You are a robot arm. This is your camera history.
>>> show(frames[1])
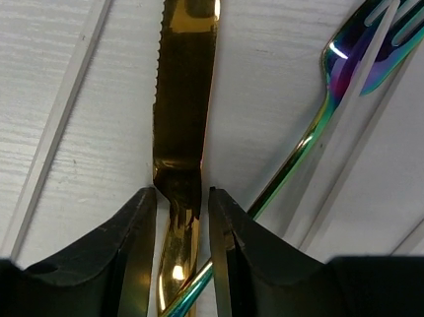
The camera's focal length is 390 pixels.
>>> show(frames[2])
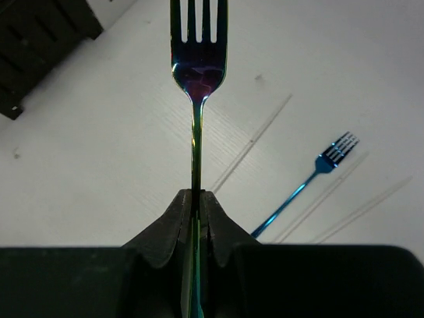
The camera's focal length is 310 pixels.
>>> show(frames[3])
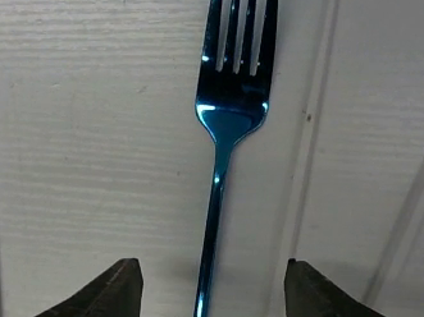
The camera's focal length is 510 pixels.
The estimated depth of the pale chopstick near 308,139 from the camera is 0.17 metres.
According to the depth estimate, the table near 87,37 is 0.17 metres from the camera.
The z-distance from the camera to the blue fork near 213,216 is 0.17 metres.
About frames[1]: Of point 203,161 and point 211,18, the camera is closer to point 211,18.
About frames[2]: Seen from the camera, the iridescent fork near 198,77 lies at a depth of 0.13 metres.
